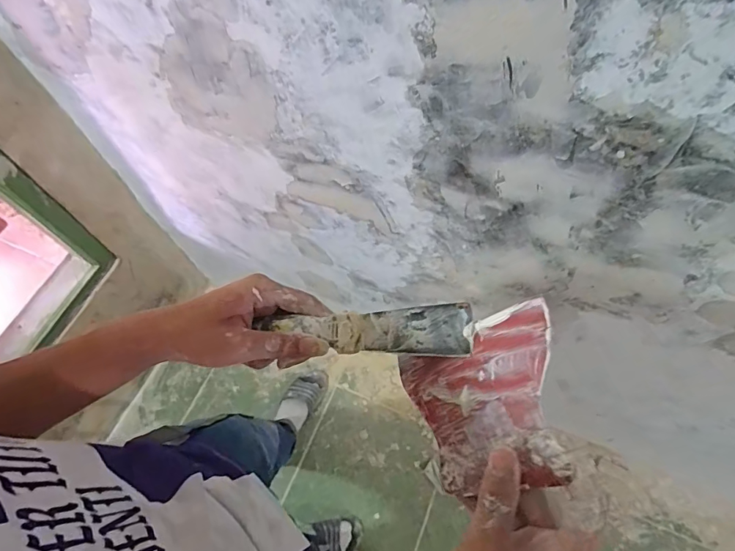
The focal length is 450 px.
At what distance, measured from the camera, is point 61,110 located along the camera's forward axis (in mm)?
878

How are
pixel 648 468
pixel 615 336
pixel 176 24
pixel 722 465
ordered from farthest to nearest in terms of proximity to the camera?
pixel 648 468 > pixel 722 465 > pixel 615 336 > pixel 176 24

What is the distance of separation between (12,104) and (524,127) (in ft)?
2.867

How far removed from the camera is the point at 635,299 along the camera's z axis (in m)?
0.656

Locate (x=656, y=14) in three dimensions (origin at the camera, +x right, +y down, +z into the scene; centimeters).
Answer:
(21.6, -19.5, 33.3)

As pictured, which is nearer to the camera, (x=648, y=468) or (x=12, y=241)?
(x=648, y=468)

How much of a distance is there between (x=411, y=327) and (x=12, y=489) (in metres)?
0.244

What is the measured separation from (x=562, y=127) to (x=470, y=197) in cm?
17.3

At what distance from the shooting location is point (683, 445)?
1.038 m

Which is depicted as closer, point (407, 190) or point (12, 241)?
point (407, 190)

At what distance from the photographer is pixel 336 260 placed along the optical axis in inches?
39.11

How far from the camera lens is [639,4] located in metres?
0.332

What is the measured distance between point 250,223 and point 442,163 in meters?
0.573

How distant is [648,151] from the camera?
43.5 centimetres

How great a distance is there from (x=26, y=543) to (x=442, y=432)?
9.20 inches

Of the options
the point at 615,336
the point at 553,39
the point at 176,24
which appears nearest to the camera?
the point at 553,39

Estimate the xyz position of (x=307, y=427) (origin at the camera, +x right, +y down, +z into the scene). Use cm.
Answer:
(-19.2, 48.5, 142.2)

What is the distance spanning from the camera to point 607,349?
2.679ft

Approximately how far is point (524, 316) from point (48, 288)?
1210 mm

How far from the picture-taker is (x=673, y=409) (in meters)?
0.922

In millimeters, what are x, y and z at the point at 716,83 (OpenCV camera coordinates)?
(280, -154, 357)

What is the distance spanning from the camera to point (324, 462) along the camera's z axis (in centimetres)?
137.2

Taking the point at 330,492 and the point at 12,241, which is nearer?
the point at 330,492
